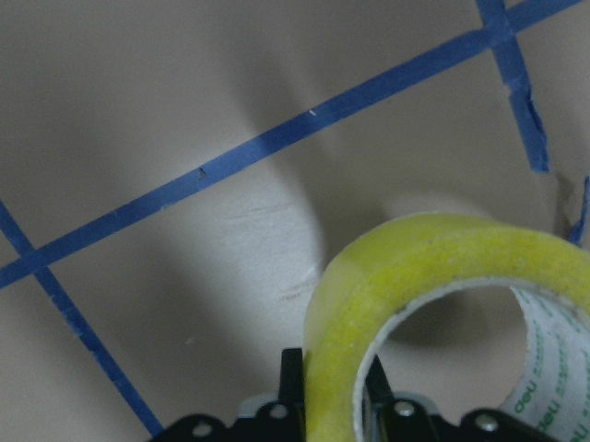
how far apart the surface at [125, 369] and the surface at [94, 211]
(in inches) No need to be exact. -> About 4 in apart.
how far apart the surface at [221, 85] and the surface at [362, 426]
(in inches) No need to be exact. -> About 5 in apart.
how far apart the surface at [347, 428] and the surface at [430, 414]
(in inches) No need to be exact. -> About 1 in apart.
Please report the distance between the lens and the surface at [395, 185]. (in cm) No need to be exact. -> Its depth is about 19 cm.
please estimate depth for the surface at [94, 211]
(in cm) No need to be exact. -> Approximately 20 cm.
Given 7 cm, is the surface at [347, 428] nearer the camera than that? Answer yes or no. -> no
